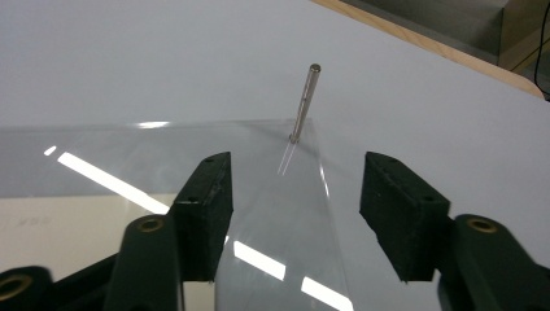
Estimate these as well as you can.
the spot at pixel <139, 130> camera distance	7.6 in
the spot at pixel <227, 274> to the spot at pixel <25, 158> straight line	5.7 in
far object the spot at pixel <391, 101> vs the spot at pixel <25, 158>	The spot at pixel <391, 101>
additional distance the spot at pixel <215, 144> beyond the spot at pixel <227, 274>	1.5 in
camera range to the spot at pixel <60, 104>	7.6 in
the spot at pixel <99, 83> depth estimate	8.1 in
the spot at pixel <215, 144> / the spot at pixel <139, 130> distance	2.1 in
